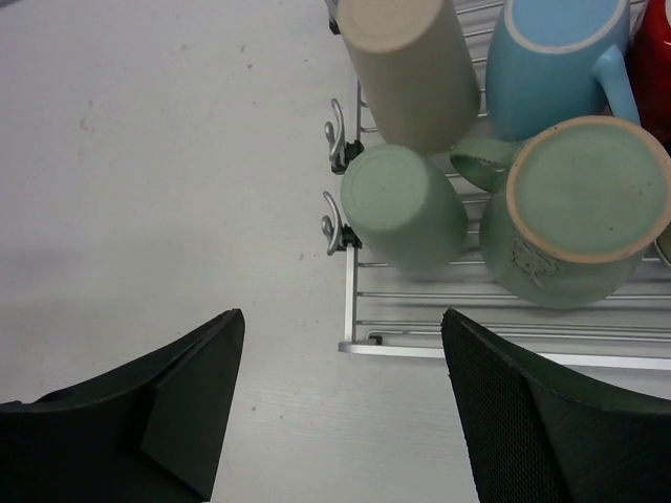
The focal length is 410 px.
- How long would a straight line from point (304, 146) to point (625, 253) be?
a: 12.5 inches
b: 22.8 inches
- a
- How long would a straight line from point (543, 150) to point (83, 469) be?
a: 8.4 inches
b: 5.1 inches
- a
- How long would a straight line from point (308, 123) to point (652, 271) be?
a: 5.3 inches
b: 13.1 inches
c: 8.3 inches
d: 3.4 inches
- b
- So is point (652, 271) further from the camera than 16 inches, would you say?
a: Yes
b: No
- b
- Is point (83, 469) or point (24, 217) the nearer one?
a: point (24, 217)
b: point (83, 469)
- b
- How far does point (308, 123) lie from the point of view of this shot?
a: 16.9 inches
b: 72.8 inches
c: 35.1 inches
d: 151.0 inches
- a
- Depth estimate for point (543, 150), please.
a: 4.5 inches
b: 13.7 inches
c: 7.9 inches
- c
